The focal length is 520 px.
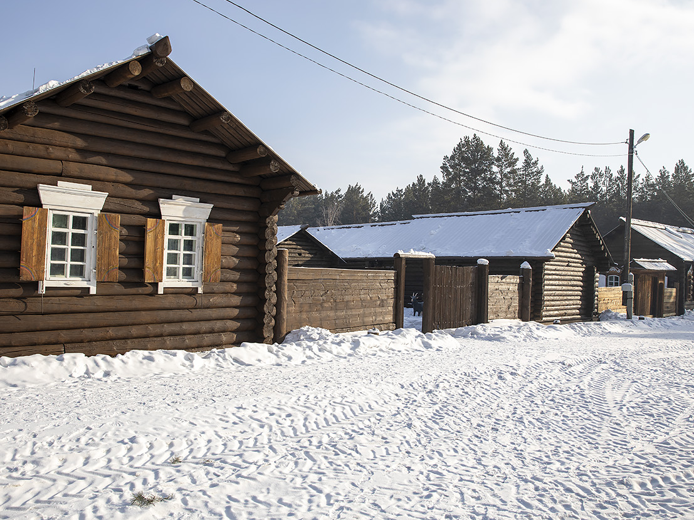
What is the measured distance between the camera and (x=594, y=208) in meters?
69.3

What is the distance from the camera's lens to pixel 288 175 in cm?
1005

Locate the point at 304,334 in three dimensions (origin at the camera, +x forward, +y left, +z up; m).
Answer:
(11.00, 0.90, -1.58)

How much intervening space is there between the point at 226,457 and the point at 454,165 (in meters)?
53.8

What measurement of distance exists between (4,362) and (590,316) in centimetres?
2302

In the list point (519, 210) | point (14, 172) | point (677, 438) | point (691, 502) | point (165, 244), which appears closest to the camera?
point (691, 502)

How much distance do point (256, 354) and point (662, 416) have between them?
6.29m

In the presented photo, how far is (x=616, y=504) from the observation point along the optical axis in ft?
13.4

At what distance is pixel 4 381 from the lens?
664cm

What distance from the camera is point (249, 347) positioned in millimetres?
9687

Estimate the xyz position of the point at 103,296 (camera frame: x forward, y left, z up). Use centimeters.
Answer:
(833, 395, -60)

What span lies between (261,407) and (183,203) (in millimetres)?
4485

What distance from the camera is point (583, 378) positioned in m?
9.21

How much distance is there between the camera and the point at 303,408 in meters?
6.32

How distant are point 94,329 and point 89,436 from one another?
3.75 m

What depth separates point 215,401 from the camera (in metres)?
6.37

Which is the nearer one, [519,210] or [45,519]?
[45,519]

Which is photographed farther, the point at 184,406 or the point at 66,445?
the point at 184,406

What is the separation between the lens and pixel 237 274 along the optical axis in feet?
33.3

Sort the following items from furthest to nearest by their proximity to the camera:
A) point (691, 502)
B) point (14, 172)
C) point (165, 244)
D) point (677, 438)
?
point (165, 244)
point (14, 172)
point (677, 438)
point (691, 502)

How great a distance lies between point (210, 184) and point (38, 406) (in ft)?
16.7

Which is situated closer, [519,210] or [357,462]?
[357,462]

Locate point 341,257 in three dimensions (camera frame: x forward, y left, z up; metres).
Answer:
(25.88, 0.26, 0.11)
